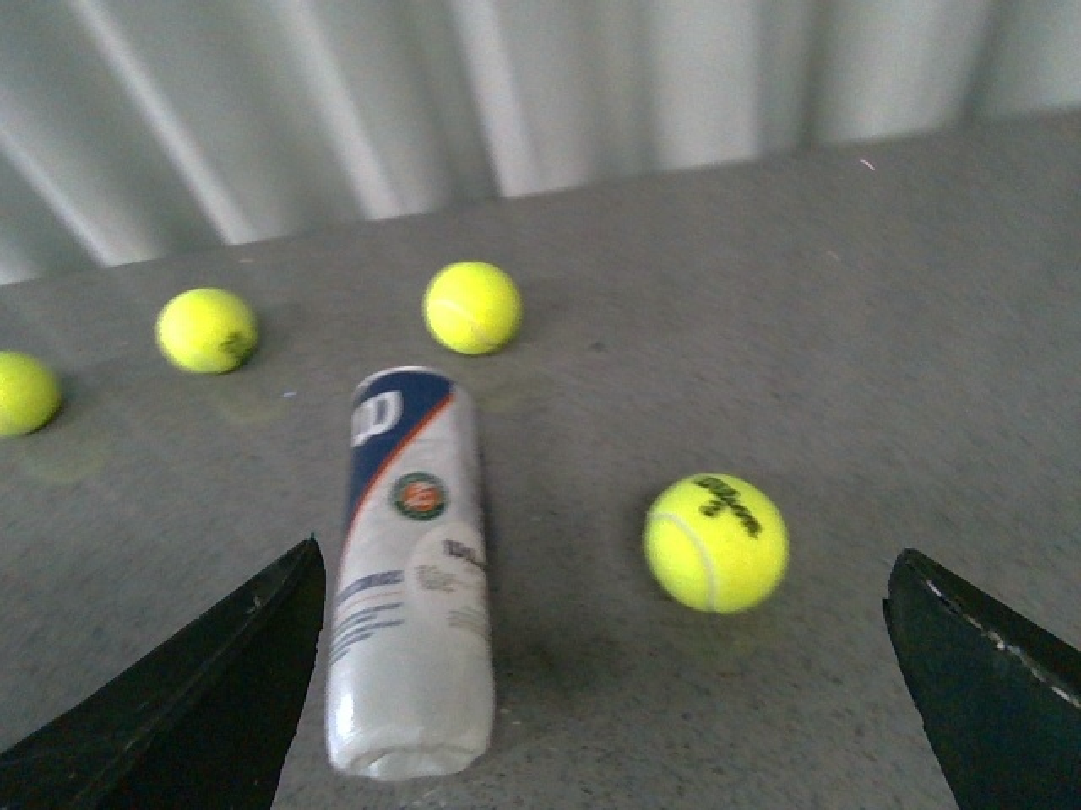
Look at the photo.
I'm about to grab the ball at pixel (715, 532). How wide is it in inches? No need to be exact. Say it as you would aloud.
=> three inches
